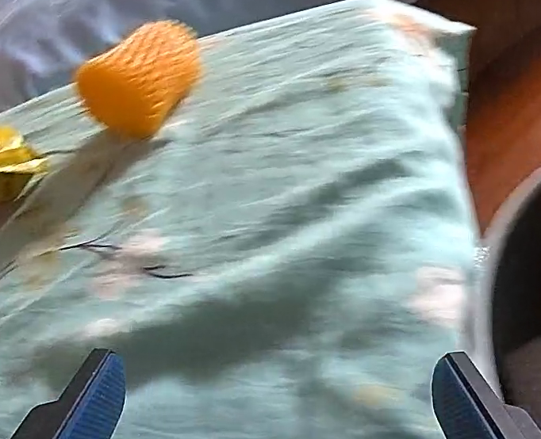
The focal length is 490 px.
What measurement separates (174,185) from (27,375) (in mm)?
119

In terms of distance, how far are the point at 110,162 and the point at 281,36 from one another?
5.83 inches

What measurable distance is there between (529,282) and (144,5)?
1.680 ft

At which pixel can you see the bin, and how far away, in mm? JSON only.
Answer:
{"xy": [519, 238], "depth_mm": 184}

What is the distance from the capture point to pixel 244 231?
0.20 metres

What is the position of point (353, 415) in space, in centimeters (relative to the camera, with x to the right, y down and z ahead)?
(2.3, 5.5, 12.9)

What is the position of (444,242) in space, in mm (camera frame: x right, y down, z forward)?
(64, 8, 173)

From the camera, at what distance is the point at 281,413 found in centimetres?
14.2

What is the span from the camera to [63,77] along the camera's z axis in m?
0.50

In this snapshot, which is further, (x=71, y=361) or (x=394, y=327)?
(x=71, y=361)

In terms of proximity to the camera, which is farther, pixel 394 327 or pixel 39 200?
pixel 39 200

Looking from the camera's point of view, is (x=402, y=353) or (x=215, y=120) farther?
(x=215, y=120)

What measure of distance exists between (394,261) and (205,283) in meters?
0.07

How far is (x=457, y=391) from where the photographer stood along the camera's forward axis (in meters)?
0.10

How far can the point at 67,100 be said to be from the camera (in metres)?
0.41

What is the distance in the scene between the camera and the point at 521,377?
18.5 cm

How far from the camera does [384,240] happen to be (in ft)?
0.56

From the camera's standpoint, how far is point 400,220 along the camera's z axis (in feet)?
0.58
